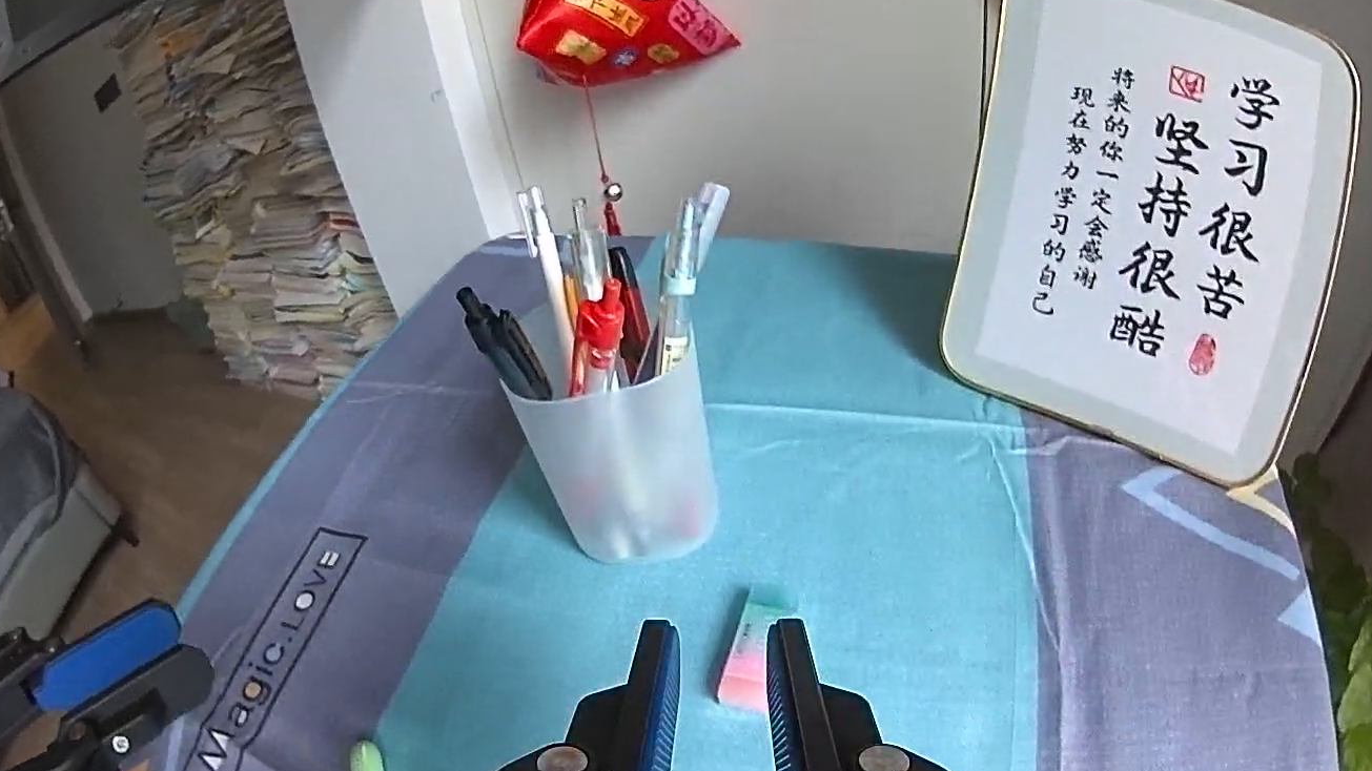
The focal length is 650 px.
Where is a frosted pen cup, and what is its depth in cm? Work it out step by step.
Pixel: (623, 461)
Opposite edges: (547, 483), (709, 445)
Apparent size = √((709 − 547)² + (483 − 445)²) = 166 px
True size ≈ 6.3 cm
Distance from the camera = focal length × true size / apparent size = 650 × 6.3 / 166 = 24.7 cm
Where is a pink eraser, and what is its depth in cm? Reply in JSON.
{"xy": [745, 661], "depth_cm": 22.5}
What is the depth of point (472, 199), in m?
0.668
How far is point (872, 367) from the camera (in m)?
0.342
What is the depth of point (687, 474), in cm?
24.4
